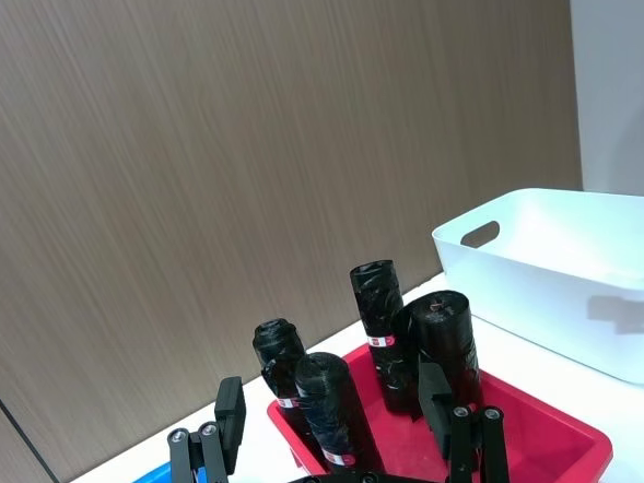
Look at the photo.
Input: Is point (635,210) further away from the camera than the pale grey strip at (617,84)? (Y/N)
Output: N
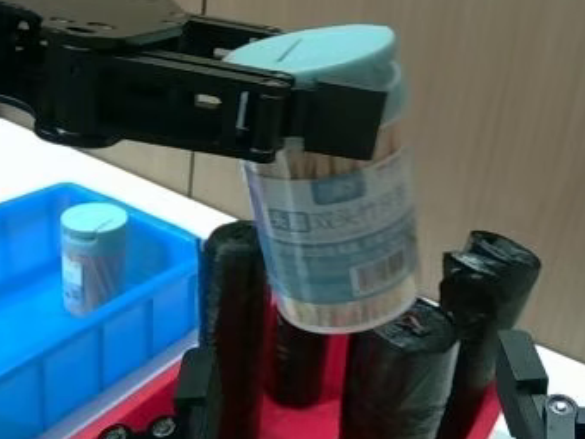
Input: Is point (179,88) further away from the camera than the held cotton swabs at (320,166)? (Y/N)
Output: N
